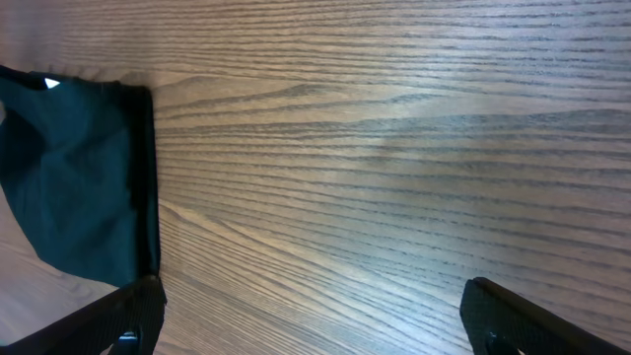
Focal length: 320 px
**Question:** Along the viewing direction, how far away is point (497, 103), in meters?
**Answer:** I'd estimate 0.17 meters.

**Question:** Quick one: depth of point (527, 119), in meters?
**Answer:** Around 0.16 meters.

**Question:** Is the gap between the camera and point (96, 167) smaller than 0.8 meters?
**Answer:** Yes

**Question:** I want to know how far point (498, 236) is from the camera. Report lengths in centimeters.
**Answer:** I'd estimate 18 centimeters.

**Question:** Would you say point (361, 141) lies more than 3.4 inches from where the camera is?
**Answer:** Yes

